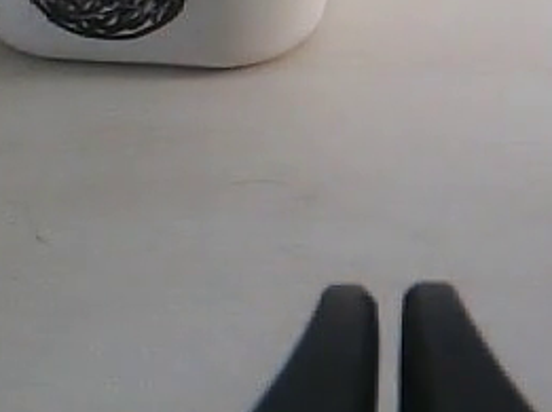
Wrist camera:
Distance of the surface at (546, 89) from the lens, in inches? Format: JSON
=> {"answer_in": 17.6}
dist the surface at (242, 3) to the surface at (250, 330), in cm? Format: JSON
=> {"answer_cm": 15.1}
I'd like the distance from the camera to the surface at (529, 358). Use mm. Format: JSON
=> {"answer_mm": 342}
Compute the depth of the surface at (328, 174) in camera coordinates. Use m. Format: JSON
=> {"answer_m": 0.414}
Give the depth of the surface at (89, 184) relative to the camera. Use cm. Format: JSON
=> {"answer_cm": 41.9}
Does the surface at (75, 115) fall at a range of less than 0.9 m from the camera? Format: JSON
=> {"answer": true}
